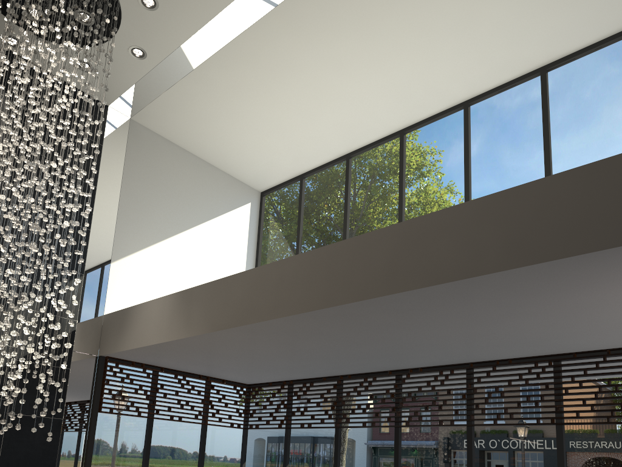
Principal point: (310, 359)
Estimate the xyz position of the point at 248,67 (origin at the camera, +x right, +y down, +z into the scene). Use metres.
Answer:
(-0.69, -3.22, 5.78)

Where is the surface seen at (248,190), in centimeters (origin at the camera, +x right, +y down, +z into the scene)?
(-98, -265, 822)

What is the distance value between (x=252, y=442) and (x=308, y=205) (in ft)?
11.6

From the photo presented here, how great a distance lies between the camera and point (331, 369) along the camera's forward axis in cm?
620

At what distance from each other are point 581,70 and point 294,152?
3.59 m

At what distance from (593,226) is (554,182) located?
360 millimetres

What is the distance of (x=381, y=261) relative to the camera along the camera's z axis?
3582 millimetres

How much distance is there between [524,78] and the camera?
18.6 ft

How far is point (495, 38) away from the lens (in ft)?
17.2

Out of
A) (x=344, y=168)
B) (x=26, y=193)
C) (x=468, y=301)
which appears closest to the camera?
(x=468, y=301)

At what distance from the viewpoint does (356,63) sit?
18.5ft

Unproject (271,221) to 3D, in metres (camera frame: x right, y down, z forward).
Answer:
(-0.62, -2.15, 8.16)

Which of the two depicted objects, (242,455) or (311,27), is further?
(242,455)

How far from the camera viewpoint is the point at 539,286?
3181 millimetres

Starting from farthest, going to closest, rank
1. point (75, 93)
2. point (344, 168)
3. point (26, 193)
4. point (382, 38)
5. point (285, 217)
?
point (285, 217), point (344, 168), point (75, 93), point (26, 193), point (382, 38)

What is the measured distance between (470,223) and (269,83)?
3.94 meters

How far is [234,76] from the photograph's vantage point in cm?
593

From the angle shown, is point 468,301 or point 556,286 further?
point 468,301

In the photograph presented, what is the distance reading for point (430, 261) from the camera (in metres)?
3.31

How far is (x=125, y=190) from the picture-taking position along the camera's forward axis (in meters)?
6.60

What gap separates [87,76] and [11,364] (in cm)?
399

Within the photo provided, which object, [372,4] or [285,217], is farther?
[285,217]

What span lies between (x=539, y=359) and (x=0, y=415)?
4.79 meters
